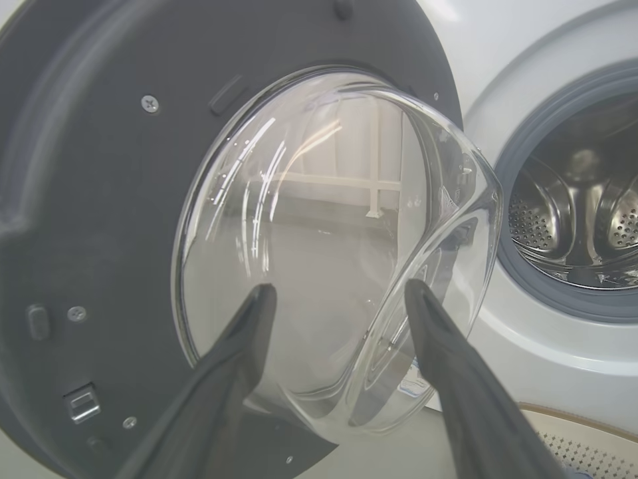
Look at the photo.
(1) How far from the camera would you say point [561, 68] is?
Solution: 36.5 cm
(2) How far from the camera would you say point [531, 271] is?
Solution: 46.1 cm
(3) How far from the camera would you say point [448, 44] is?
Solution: 40.7 cm
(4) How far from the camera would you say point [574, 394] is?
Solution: 46.9 cm
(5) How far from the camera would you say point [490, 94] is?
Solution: 41.2 cm
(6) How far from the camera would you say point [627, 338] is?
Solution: 42.0 cm
